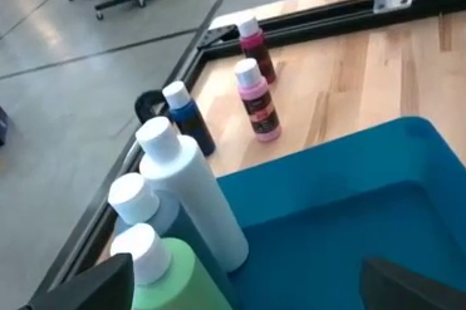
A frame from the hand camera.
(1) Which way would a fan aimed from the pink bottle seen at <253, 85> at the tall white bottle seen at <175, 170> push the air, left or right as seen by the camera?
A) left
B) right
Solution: A) left
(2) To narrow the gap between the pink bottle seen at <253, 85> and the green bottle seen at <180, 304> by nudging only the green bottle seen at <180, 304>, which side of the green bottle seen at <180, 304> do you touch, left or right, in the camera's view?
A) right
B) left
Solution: B) left
